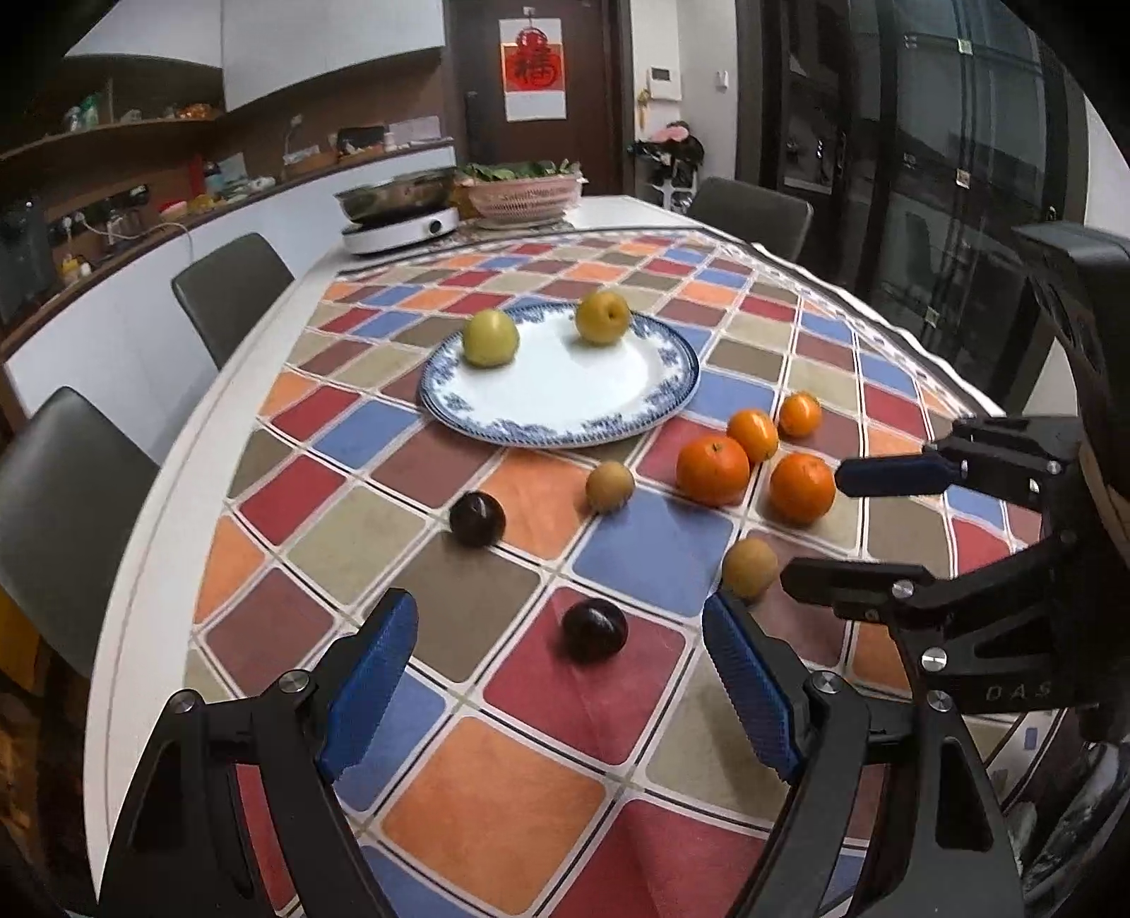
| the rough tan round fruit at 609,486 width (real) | 3 cm |
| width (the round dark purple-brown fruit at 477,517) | 3 cm |
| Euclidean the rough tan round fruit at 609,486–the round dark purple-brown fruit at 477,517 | 7 cm |
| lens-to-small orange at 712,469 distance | 22 cm |
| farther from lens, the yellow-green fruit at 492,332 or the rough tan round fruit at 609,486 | the yellow-green fruit |
